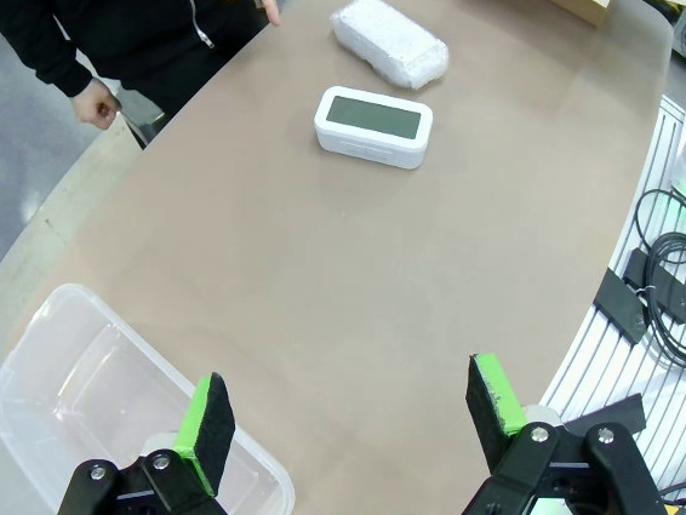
Determine the length of the clock at pixel 373,127. I need it in centimetres.
=> 13.6 cm
How far away from the viewer does the clock at pixel 373,127 sit in centimetres?
=> 49.5 cm
